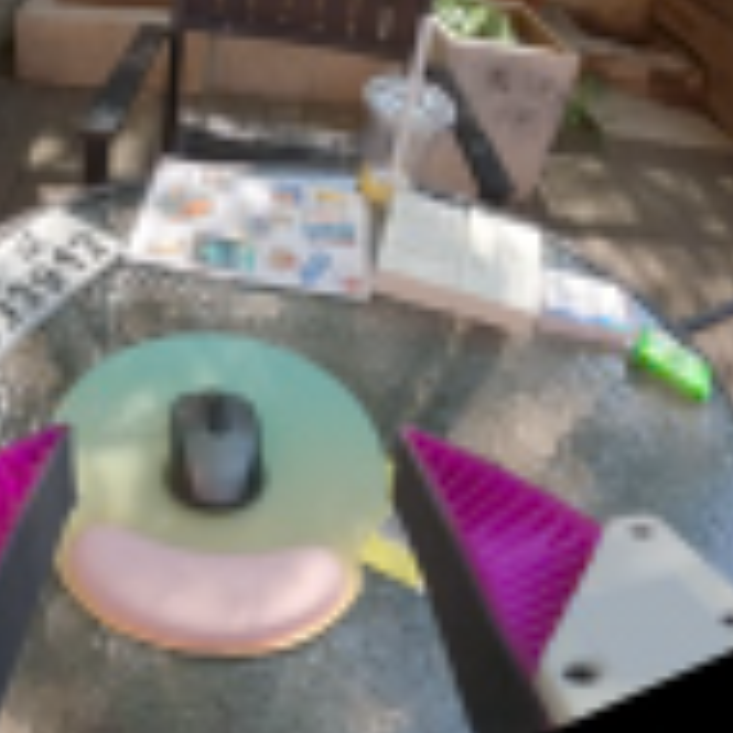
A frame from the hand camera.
Q: what is distance of the point at x=327, y=358 to the camera
A) 3.8 feet
B) 1.8 feet
A: B
Q: Compute the depth of the point at x=574, y=173 in camera coordinates.
A) 7.6 feet
B) 13.5 feet
A: A
Q: Work out which of the point at x=281, y=675 and the point at x=621, y=150 is closer to the camera.
A) the point at x=621, y=150
B) the point at x=281, y=675
A: B
Q: Is the point at x=428, y=705 nearer to the point the photo was taken from than the point at x=42, y=57?
A) No
B) Yes
A: B
Q: How much distance separates the camera from the point at x=582, y=27?
A) 21.9 feet
B) 44.7 feet
C) 10.7 feet
D) 5.3 feet
A: C
